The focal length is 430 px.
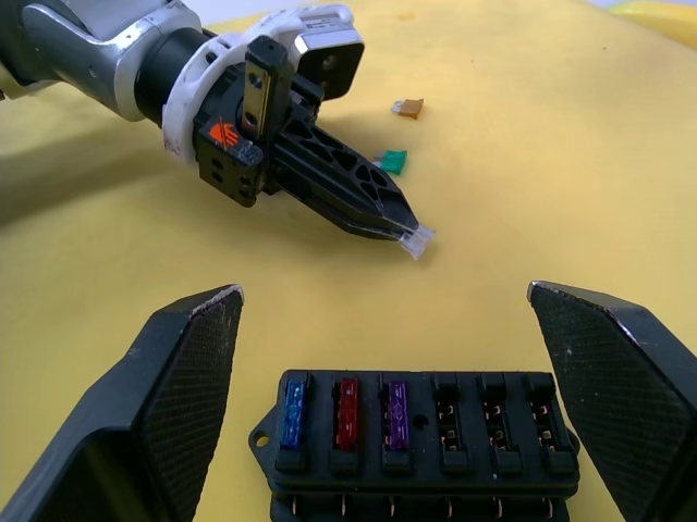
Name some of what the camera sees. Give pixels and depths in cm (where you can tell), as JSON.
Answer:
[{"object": "clear fuse", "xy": [418, 241]}, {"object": "fuse box", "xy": [420, 433], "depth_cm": 12.6}]

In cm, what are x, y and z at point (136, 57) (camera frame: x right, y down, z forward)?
(-9.4, -9.2, 19.1)

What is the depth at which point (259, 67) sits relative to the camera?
0.152 metres

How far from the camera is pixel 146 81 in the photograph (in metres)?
0.196

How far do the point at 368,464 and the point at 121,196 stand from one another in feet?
0.633

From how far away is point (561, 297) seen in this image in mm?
92

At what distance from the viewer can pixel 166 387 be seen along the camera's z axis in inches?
2.47

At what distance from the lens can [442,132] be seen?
0.261 m

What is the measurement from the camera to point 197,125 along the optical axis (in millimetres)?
180

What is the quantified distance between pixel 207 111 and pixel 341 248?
8.3 cm

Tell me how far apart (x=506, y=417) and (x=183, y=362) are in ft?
0.331

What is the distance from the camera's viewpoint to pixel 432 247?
19.8 centimetres

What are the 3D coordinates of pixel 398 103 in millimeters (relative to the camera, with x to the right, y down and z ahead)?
(35, -102, 279)

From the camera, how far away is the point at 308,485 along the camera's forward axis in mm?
120

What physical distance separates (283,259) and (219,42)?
98mm

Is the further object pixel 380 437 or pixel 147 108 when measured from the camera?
pixel 147 108

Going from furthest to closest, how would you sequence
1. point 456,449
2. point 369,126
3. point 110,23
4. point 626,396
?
point 369,126 → point 110,23 → point 456,449 → point 626,396

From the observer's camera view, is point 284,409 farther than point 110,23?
No
